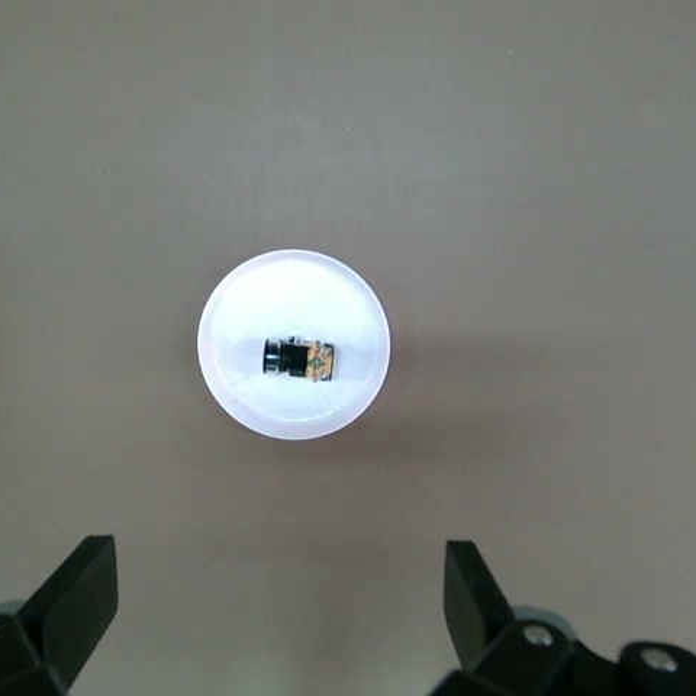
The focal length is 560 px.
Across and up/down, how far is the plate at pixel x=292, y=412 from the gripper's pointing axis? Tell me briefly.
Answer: Shift 16 millimetres left and 49 millimetres down.
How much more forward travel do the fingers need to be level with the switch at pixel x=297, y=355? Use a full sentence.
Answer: For the fingertips to be even with the switch at pixel x=297, y=355, the arm must advance 366 millimetres.
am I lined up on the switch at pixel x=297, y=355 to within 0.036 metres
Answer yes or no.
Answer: yes
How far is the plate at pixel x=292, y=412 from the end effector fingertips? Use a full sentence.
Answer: The straight-line distance between the gripper tips and the plate at pixel x=292, y=412 is 399 millimetres.
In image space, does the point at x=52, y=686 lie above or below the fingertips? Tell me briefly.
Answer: The point at x=52, y=686 appears below the fingertips in the picture.
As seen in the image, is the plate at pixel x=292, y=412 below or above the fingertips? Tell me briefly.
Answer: The plate at pixel x=292, y=412 appears above the fingertips in the image.
